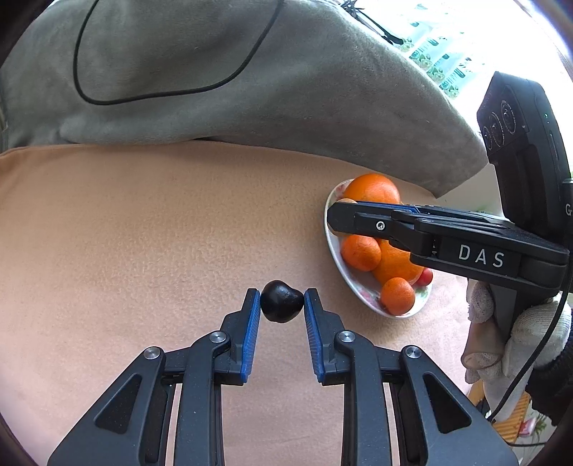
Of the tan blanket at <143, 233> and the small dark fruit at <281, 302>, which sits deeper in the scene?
The tan blanket

